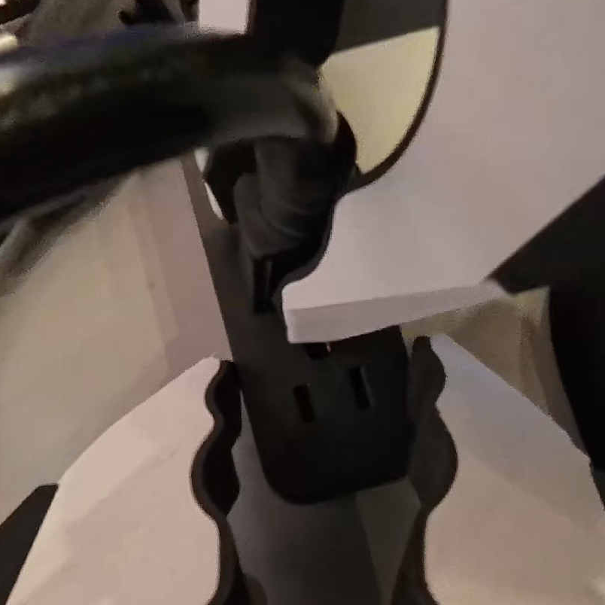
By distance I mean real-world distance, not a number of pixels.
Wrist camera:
Prompt: How far is it from the point at (146,55) over to the point at (579,153)?
Response: It comes to 3.9 cm.

Prompt: How far is it from the point at (117,80) over to the point at (296,488)?
Response: It comes to 9.9 cm.

Prompt: How far is it from the point at (152,190) over to the point at (475,290)?
Response: It comes to 12.0 cm.

Prompt: What distance separates the point at (273,472) from the camera?
Response: Maybe 12.6 cm.

Prompt: How far away from the viewer does the point at (296,488) sit?
Response: Estimated at 12.5 cm.

Prompt: What's the camera depth reading for the point at (146,55)?
Response: 4.4 cm, roughly.

Prompt: Is the point at (152,190) further away from the camera than the point at (475,290)? True or false?
Response: true

Prompt: i need the depth for the point at (579,153)
Response: I'd estimate 5.9 cm.

